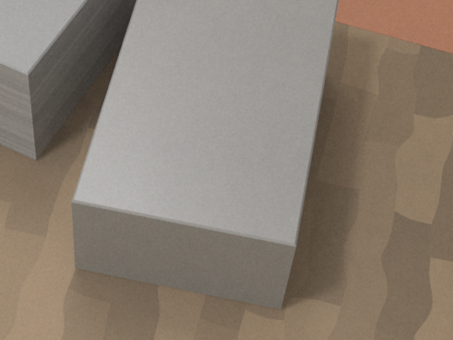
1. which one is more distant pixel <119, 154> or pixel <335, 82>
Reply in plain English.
From the camera's viewpoint, the farther of pixel <119, 154> and pixel <335, 82> is pixel <335, 82>.
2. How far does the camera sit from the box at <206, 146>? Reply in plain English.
The z-distance from the camera to the box at <206, 146> is 44cm.
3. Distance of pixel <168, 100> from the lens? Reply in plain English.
The camera sees pixel <168, 100> at a depth of 46cm.
